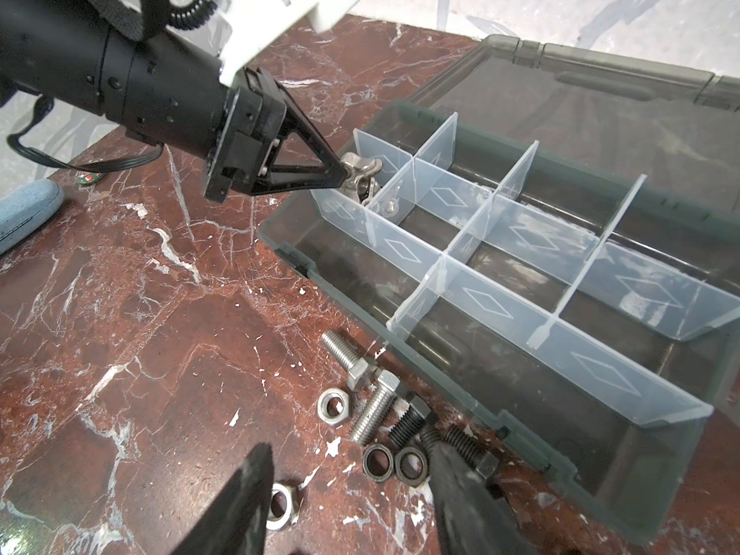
Operator: From the camera's point of view, which way should the gripper move to get away from the lid at pixel 588,120, right or left?
Robot: left
Operator: Turning the picture 90 degrees anticlockwise into portrait, which half would hold the lid at pixel 588,120, the top or bottom?
Robot: top
Operator: Which side should I shove the case at pixel 515,422 from, left or right, so it slides out of the frame across the closer side edge?
Robot: left
